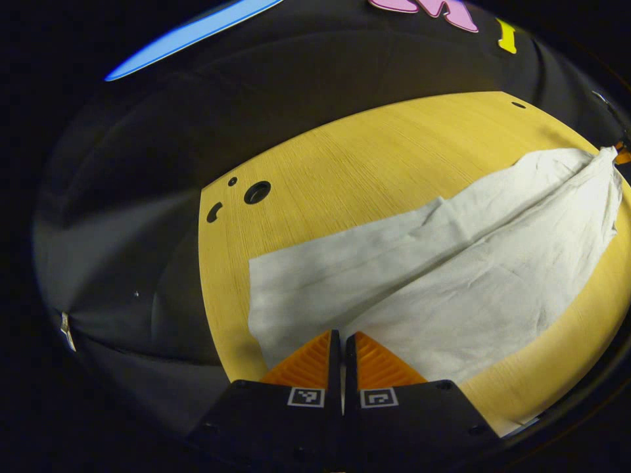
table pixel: <353, 164>
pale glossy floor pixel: Pale glossy floor not found
